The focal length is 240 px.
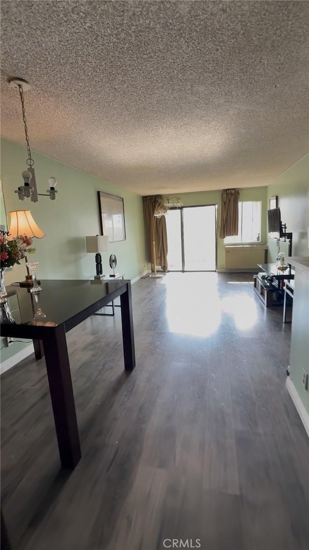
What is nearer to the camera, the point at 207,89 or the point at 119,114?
the point at 207,89

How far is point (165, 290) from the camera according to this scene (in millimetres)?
5523

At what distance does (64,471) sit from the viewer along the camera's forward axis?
1438 mm

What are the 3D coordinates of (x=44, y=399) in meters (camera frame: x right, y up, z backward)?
(-0.92, -1.04, -2.05)

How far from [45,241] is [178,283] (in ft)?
11.8

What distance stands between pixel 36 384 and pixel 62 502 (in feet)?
3.79

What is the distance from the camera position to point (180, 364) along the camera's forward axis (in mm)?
2500

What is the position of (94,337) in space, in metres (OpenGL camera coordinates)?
(-0.79, -0.83, -3.21)

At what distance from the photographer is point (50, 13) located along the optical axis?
3.71 feet

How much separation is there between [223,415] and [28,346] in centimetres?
220

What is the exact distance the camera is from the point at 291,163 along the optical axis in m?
4.11

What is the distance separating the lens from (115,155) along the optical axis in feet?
10.7

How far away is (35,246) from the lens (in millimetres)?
2994

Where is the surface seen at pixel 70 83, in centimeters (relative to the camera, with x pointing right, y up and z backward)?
(-57, 130, -166)

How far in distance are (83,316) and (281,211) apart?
4.94 metres

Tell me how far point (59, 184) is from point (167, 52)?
2520 millimetres

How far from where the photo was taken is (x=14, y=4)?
1.08 meters

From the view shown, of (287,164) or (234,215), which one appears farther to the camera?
(234,215)

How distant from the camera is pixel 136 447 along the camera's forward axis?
1563 millimetres

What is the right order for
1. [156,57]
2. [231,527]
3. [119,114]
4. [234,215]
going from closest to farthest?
[231,527]
[156,57]
[119,114]
[234,215]

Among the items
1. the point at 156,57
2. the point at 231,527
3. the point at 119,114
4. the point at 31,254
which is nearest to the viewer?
the point at 231,527

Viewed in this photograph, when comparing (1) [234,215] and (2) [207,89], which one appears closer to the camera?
(2) [207,89]

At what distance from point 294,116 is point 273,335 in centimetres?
238
